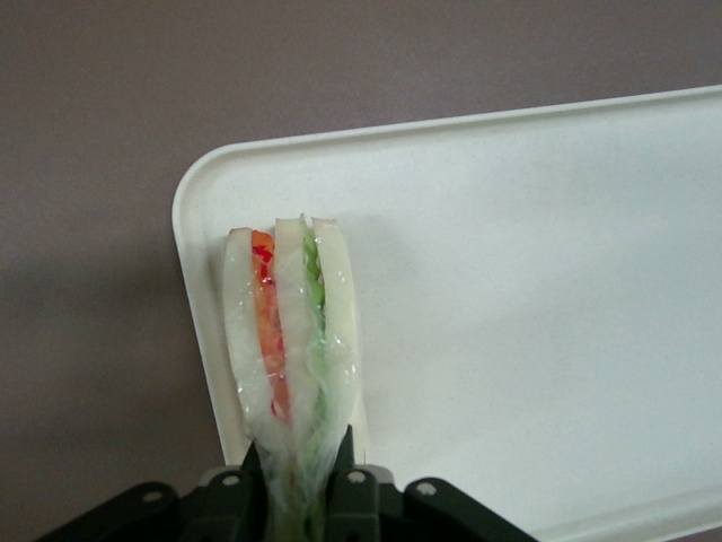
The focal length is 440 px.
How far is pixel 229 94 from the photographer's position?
0.684 feet

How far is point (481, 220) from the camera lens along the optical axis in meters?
0.24

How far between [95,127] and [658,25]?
0.30 m

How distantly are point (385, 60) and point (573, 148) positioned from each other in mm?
113

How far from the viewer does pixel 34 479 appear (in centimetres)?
21.9

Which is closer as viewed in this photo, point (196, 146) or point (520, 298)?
point (196, 146)

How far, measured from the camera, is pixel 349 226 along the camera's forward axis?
0.23 m

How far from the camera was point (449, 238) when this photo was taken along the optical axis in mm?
235

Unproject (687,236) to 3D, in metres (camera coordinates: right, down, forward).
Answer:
(0.193, -0.024, 0.259)

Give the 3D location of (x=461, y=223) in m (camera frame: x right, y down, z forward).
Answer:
(0.053, -0.029, 0.235)

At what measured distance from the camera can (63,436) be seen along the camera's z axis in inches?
8.61

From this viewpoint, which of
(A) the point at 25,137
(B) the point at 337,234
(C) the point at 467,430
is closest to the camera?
(B) the point at 337,234

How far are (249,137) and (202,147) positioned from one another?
0.076ft

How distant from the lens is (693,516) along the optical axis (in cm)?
28.4

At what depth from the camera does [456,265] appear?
23.8cm

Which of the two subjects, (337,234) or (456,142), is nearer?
(337,234)

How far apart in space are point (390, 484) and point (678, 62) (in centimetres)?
27.6

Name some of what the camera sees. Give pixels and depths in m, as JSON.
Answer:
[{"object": "wrapped sandwich", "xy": [291, 339], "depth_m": 0.138}]
